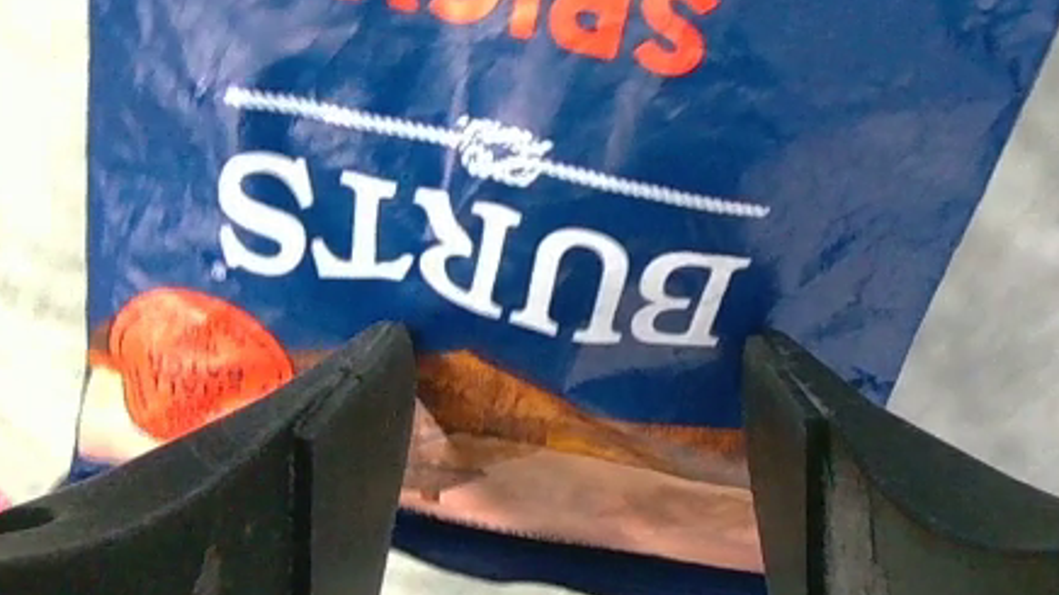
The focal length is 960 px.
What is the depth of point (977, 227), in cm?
15.2
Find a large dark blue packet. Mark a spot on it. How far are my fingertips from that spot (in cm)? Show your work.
Where the fingertips would meet: at (593, 334), depth ≈ 14.9 cm
Large dark blue packet: at (603, 98), depth ≈ 13.5 cm
Forward = object depth − fingertip depth = 13.5 − 14.9 = -1.4 cm
Right of the fingertips ≈ 0.2 cm
Down from the fingertips ≈ -3.5 cm
Distance = √(forward² + right² + down²) = √((-1.4)² + 0.2² + (-3.5)²) = 3.8 cm
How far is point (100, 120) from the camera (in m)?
0.14
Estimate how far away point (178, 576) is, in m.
0.07
